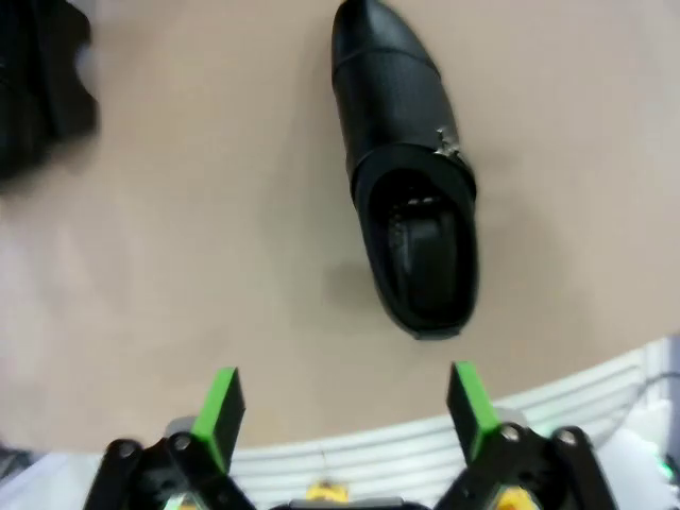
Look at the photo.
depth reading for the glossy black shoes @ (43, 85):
10 inches
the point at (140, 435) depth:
15 inches
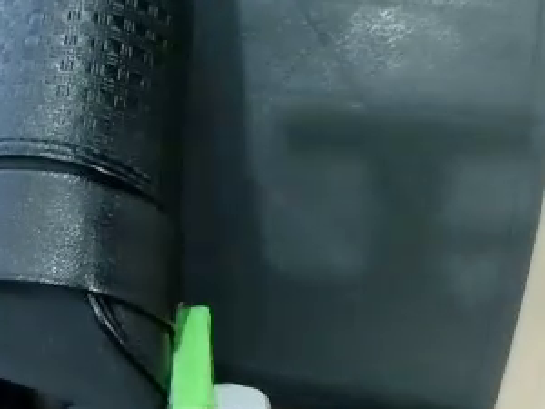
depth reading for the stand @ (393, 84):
8 inches
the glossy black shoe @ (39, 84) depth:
5 inches
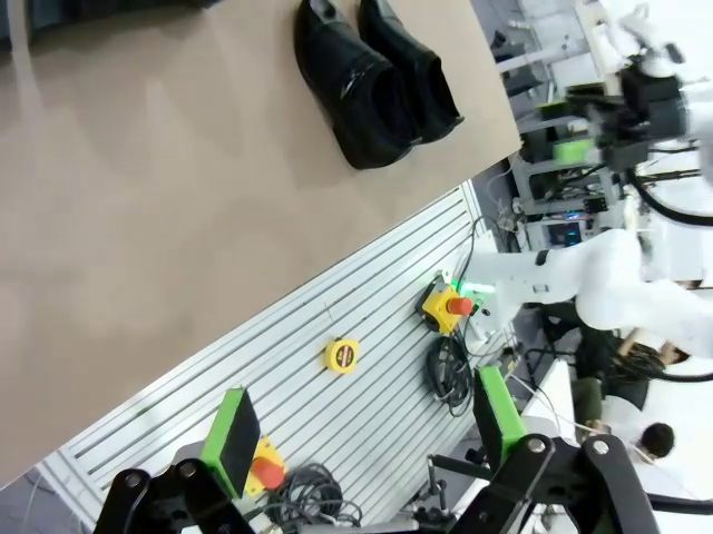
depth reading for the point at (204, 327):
16 inches
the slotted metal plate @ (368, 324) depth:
30 inches
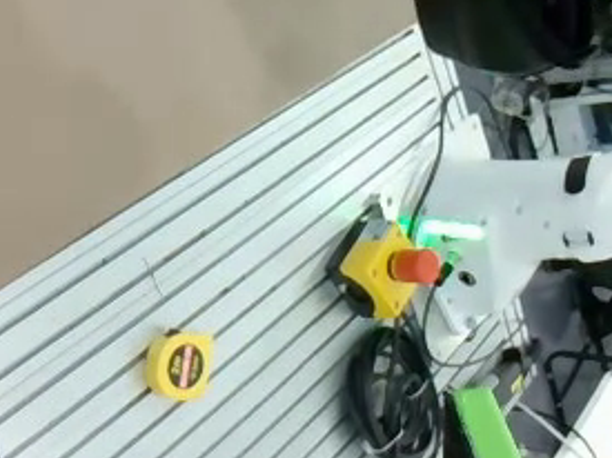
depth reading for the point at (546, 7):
17 inches
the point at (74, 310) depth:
25 inches
